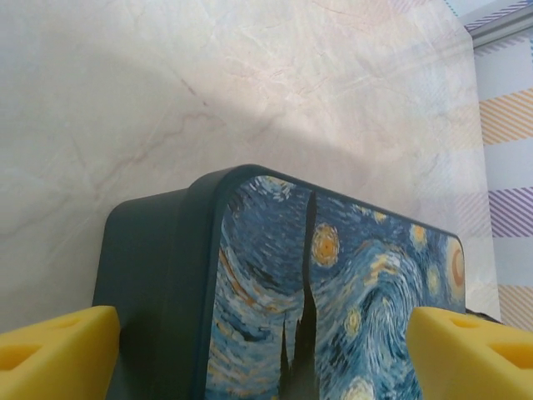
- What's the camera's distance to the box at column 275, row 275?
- 8.7 cm
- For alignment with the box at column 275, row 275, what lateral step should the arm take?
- 0.3 cm to the right
